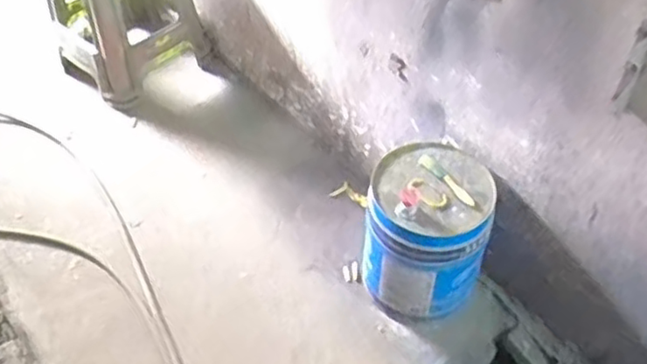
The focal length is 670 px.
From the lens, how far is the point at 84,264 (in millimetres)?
1751

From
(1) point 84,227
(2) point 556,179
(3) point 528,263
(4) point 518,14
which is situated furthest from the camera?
(1) point 84,227

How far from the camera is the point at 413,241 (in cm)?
141.7

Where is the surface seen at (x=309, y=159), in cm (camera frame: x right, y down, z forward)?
(-4.1, -6.8, 205.9)

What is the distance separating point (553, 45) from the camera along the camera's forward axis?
1.221 m

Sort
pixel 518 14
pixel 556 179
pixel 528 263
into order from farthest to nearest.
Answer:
pixel 528 263 > pixel 556 179 > pixel 518 14

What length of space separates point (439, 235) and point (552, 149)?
0.284 meters

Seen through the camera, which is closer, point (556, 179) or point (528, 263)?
point (556, 179)

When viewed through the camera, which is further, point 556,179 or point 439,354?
point 439,354

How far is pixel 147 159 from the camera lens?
205.7 centimetres

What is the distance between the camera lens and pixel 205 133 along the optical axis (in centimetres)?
211.8

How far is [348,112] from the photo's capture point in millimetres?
1919

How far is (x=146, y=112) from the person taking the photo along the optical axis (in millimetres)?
2207

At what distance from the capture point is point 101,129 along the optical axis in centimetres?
216.2

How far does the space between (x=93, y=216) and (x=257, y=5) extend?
0.780 meters

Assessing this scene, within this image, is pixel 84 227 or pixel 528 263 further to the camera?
pixel 84 227

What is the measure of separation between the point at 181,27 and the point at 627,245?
1.616 meters

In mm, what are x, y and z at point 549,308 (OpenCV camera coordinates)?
(533, 298, 1590)

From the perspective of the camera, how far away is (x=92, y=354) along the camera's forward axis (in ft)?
5.205

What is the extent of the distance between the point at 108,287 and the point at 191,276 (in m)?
0.205

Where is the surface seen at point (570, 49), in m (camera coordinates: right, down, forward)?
(0.442, -0.237, 1.200)

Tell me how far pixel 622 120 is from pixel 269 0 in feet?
3.613

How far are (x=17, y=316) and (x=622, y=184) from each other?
141.6 cm
